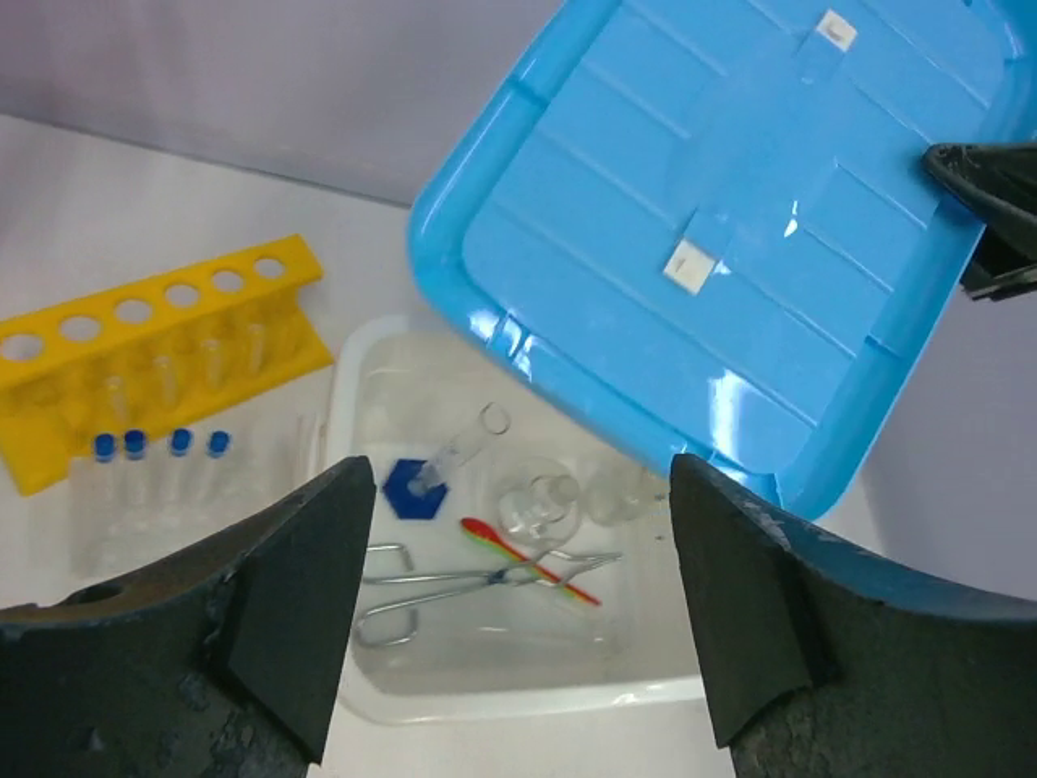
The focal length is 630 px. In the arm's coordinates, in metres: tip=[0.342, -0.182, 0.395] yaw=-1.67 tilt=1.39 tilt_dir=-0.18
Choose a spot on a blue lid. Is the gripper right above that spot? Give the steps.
Blue lid: pixel (689, 226)
Where the gripper would land: (305, 641)
Offset right in the image ~ 0.106 m
Offset up in the image ~ 0.150 m
Image right, in the arm's axes = (cos(yaw), sin(yaw)) = (cos(-1.67), sin(-1.67)) = (-0.099, -0.995)
Image up, in the arm's axes = (-sin(yaw), cos(yaw)) = (0.995, -0.099)
Move = offset right * image right + offset up * image up = 0.106 * (-0.099, -0.995) + 0.150 * (0.995, -0.099) = (0.139, -0.120) m
Target = tip + move = (0.342, -0.182) + (0.139, -0.120) = (0.481, -0.302) m
Distance to move = sqrt(0.139**2 + (-0.120)**2) = 0.184 m
Lined up (within 0.02 m)? 0.184 >= 0.02, so no
